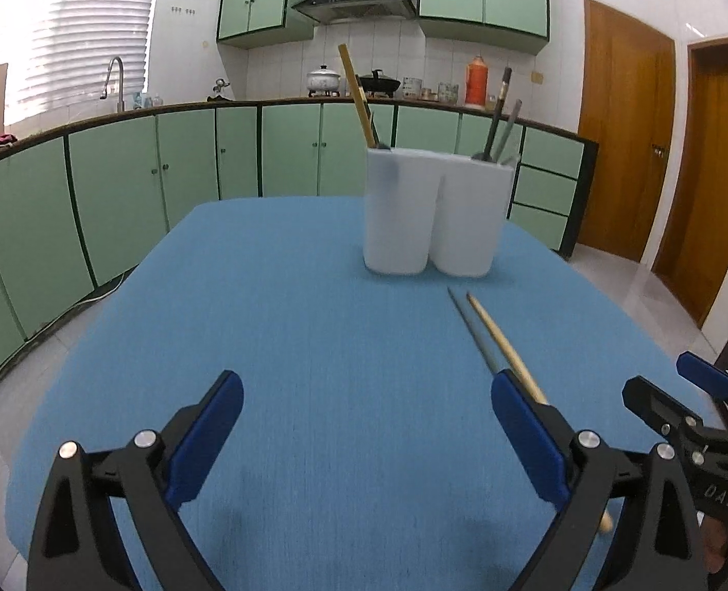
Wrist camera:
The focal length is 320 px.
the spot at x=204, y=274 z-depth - 30 cm.
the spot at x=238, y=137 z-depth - 172 cm.
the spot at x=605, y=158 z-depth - 168 cm.
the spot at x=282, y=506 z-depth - 12 cm.
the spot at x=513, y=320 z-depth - 26 cm.
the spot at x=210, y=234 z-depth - 39 cm.
